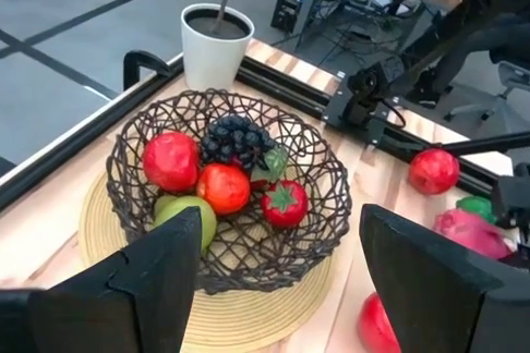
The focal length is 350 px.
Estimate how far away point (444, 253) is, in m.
0.07
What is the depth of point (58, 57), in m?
2.09
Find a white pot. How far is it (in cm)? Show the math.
Location: (213, 55)
Edges: (182, 46), (247, 46)
Span in pixels = 247 - 182 = 65 px
Actual span ≈ 11.7 cm
Depth = focal length * actual span / span in pixels = 350 * 11.7 / 65 = 63.0 cm
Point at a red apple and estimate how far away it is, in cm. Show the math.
Location: (433, 173)
Edges: (434, 149), (434, 194)
Span in pixels = 194 - 149 = 45 px
Actual span ≈ 8.1 cm
Depth = focal length * actual span / span in pixels = 350 * 8.1 / 45 = 63.0 cm
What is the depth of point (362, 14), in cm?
280.5
